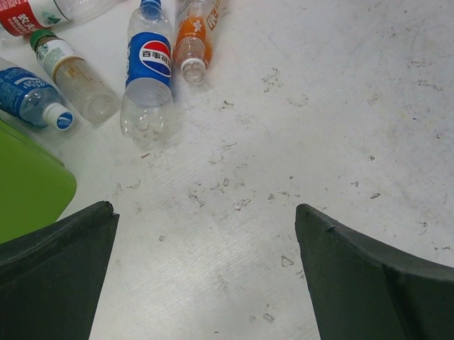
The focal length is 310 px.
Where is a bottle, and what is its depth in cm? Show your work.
Position in the image: (18, 92)
Endpoints: (0, 109), (22, 68)
Apparent size = √((22 - 0)² + (109 - 68)²) = 47 px
True size ≈ 6.2 cm
Distance = focal length × true size / apparent size = 310 × 6.2 / 47 = 40.9 cm
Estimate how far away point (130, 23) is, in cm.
41.4
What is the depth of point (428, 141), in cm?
34.5
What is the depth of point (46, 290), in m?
0.090
